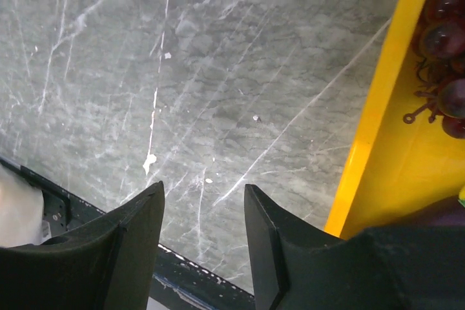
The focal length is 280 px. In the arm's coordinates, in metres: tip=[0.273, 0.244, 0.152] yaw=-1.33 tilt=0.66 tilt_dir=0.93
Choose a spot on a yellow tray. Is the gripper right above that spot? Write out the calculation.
Yellow tray: at (411, 166)
Spot straight below the gripper: (275, 125)
Error right in the picture: about 0.115 m
Error up in the picture: about -0.019 m
Picture right, in the arm's axes = (cos(yaw), sin(yaw)) = (cos(-1.33), sin(-1.33)) = (0.238, -0.971)
Picture up, in the arm's axes = (-sin(yaw), cos(yaw)) = (0.971, 0.238)
Move = error right * picture right + error up * picture up = 0.115 * (0.238, -0.971) + (-0.019) * (0.971, 0.238) = (0.009, -0.116) m
Goal = tip + move = (0.273, 0.244) + (0.009, -0.116) = (0.282, 0.128) m
Length of the move = sqrt(0.009^2 + (-0.116)^2) = 0.116 m
Lined up (within 0.02 m)? 0.116 >= 0.02, so no
